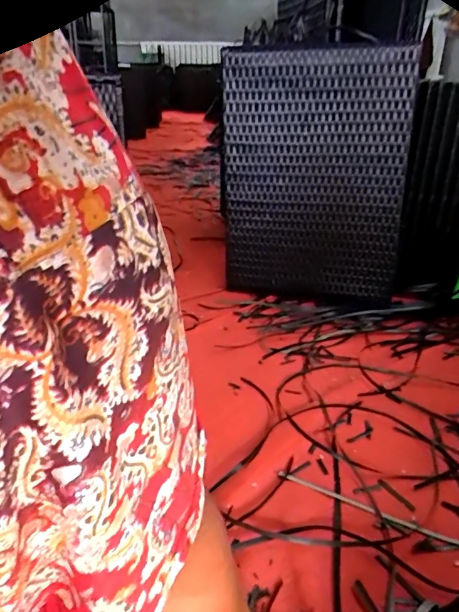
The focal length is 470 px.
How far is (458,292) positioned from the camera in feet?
4.645

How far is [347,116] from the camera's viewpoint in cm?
122.1

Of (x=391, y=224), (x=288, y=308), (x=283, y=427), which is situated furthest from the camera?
(x=288, y=308)

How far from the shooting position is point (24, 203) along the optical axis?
13.2 cm

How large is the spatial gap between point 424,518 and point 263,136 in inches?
40.40

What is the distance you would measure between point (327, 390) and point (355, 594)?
441 mm

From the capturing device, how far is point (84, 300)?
0.479 feet

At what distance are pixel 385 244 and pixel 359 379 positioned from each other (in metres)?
0.419

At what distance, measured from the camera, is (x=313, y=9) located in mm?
1305

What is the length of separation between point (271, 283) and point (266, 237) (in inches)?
5.83

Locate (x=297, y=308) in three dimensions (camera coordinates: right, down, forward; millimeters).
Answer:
(199, 8, 1389)

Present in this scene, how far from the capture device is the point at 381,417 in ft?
3.109

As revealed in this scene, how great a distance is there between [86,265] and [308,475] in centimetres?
76.9

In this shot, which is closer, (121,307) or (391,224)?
(121,307)

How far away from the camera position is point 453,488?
799 millimetres

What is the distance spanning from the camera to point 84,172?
0.143m

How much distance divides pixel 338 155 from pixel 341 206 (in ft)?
0.449

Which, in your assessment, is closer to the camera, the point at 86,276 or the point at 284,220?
the point at 86,276

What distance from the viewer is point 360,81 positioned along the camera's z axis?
3.814 ft

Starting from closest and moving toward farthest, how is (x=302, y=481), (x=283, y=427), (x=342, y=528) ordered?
1. (x=342, y=528)
2. (x=302, y=481)
3. (x=283, y=427)

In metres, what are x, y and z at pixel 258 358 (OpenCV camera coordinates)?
(0.072, 0.130, 1.180)

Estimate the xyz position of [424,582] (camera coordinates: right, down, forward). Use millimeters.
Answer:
(266, 379, 649)

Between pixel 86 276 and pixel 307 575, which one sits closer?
pixel 86 276
